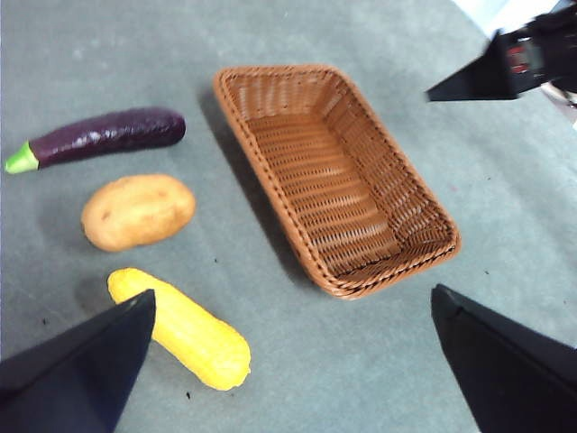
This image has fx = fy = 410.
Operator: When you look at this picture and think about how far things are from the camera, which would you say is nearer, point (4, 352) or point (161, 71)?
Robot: point (4, 352)
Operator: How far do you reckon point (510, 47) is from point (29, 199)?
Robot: 43.0 cm
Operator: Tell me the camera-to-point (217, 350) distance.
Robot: 31.0 cm
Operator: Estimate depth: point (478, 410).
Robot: 10.7 cm
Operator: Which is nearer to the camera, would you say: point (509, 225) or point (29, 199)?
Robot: point (29, 199)
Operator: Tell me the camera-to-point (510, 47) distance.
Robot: 33.5 cm
